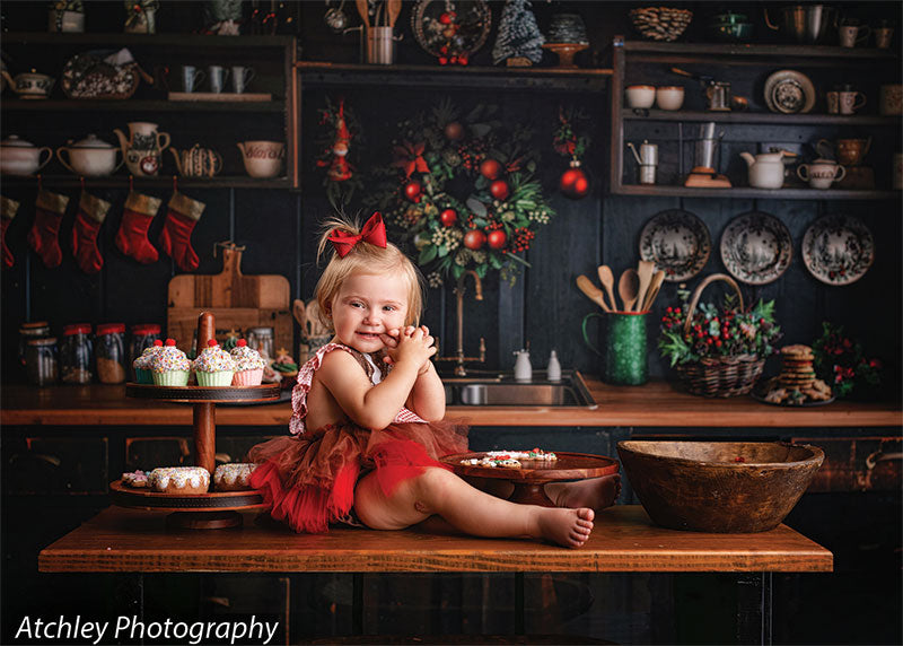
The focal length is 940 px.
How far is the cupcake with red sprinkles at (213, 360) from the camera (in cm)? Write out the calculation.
Opposite edges: (213, 338), (213, 387)
Physical span: about 9.8 cm
Apparent span = 387 - 338 = 49 px
Depth = focal length * physical span / apparent span = 940 * 9.8 / 49 = 188.0 cm
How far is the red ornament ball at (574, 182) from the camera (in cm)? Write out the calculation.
Opposite edges: (574, 167), (574, 198)
Physical span: about 12.7 cm
Apparent span = 198 - 167 = 31 px
Depth = focal length * physical span / apparent span = 940 * 12.7 / 31 = 385.1 cm
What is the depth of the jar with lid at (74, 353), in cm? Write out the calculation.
Opposite edges: (77, 323), (77, 384)
Physical span: about 24.2 cm
Apparent span = 384 - 323 = 61 px
Depth = focal length * physical span / apparent span = 940 * 24.2 / 61 = 372.9 cm
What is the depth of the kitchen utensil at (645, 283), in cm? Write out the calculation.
Opposite edges: (648, 261), (637, 312)
Physical span: about 21.1 cm
Apparent span = sqrt((648 - 637)^2 + (312 - 261)^2) = 52 px
Depth = focal length * physical span / apparent span = 940 * 21.1 / 52 = 381.4 cm
